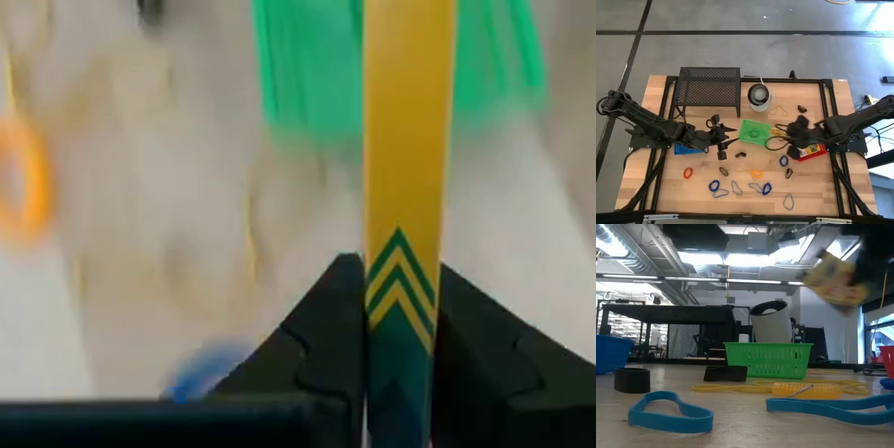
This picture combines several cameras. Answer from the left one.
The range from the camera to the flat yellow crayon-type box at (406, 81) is 0.06 meters.
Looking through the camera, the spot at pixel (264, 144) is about 0.28 meters away.
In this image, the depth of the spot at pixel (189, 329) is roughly 0.27 meters.
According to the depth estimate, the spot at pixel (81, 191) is 0.29 meters from the camera.
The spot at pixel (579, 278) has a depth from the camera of 0.25 meters.
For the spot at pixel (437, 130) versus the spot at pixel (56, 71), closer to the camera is the spot at pixel (437, 130).
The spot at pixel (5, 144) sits 0.29 meters from the camera.
